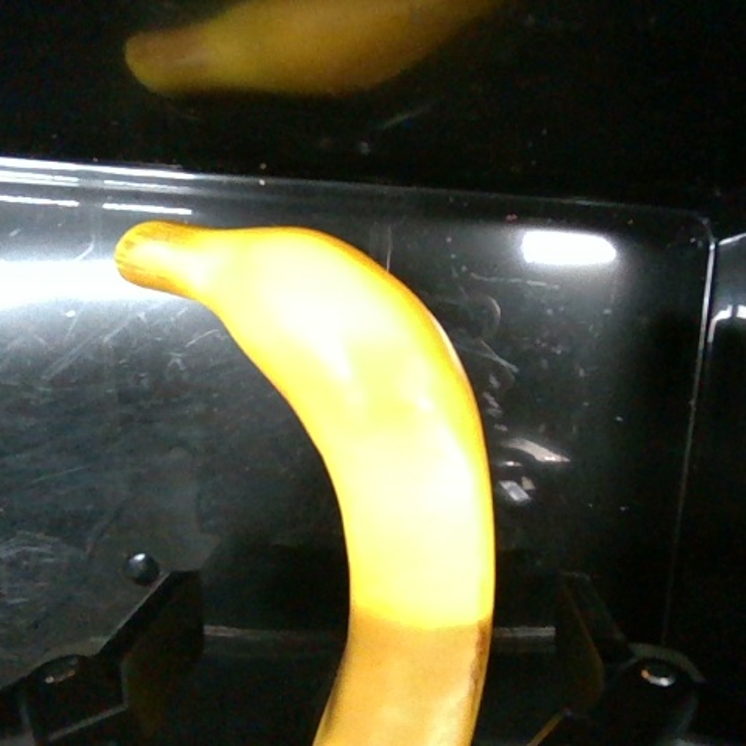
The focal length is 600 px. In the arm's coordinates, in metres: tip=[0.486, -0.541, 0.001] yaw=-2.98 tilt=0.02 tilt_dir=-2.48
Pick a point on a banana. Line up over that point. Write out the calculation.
Banana: pixel (299, 47)
Going straight down, the gripper lands at: (379, 607)
Offset right in the picture ≈ -0.007 m
Offset up in the picture ≈ 0.120 m
Picture right, in the arm's axes = (cos(yaw), sin(yaw)) = (cos(-2.98), sin(-2.98)) = (-0.987, -0.161)
Picture up, in the arm's axes = (-sin(yaw), cos(yaw)) = (0.161, -0.987)
Move = offset right × picture right + offset up × picture up = -0.007 × (-0.987, -0.161) + 0.120 × (0.161, -0.987) = (0.026, -0.117) m
Target = tip + move = (0.486, -0.541) + (0.026, -0.117) = (0.512, -0.658) m
Distance to move = √(0.026² + (-0.117)²) = 0.120 m
Lined up already (within 0.02 m)? 0.120 ≥ 0.02, so no
